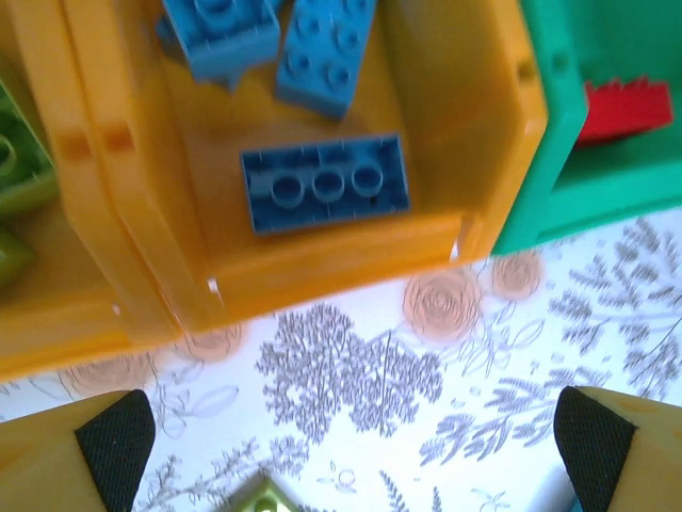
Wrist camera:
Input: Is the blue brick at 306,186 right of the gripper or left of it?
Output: Left, judging by the image.
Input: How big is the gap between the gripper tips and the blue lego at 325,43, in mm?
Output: The gap is 139 millimetres.
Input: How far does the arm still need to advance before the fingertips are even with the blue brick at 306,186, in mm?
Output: Roughly 88 millimetres.
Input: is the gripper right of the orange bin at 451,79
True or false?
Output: false
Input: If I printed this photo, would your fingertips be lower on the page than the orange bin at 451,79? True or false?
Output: True.
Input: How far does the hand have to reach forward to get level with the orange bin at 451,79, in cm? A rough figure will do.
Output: Approx. 9 centimetres.
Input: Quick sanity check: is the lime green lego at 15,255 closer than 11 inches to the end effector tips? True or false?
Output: true
